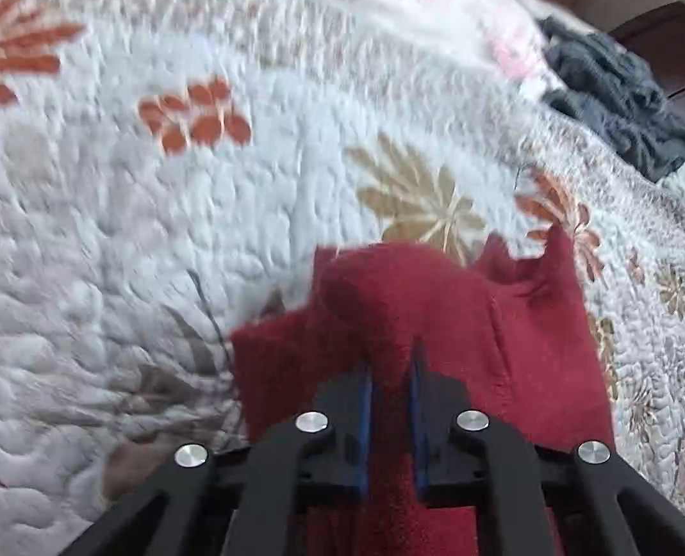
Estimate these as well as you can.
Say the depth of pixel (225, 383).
about 17 cm
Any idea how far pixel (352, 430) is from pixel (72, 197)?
about 18 cm
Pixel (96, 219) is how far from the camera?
about 17 cm
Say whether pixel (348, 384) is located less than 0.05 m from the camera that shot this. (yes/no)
no
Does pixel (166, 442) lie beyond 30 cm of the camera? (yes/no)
no
